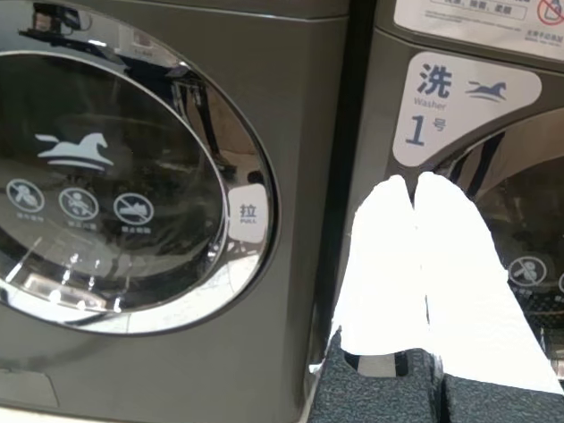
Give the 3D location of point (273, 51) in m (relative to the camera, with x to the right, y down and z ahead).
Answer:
(-0.009, -0.182, 0.673)

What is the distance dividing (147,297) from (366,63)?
1.667ft

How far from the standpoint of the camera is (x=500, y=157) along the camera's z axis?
2.211 feet

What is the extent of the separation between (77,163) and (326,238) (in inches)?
14.08

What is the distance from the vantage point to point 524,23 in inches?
22.47

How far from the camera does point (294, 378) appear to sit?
3.518ft

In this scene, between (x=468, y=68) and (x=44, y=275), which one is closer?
(x=468, y=68)

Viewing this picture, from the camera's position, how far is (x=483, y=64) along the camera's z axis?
0.61 meters

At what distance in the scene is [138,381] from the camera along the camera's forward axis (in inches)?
42.57

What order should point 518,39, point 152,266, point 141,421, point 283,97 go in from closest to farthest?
1. point 518,39
2. point 283,97
3. point 152,266
4. point 141,421

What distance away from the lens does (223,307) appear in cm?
93.9

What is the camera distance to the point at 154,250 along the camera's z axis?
0.90m

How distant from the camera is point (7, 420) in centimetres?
119.3

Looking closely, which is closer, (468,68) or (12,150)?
(468,68)

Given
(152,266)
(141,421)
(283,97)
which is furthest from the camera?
(141,421)

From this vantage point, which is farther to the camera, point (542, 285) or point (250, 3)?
point (542, 285)

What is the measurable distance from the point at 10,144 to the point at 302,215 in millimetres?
391

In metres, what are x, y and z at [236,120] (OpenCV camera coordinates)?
(-0.055, -0.113, 0.736)

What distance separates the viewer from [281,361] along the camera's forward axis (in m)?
1.02

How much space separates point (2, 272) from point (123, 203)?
24.5cm

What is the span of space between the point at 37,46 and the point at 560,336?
813 mm

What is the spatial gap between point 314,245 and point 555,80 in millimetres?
418

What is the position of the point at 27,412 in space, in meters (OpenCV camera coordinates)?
(-0.487, 0.389, 1.196)
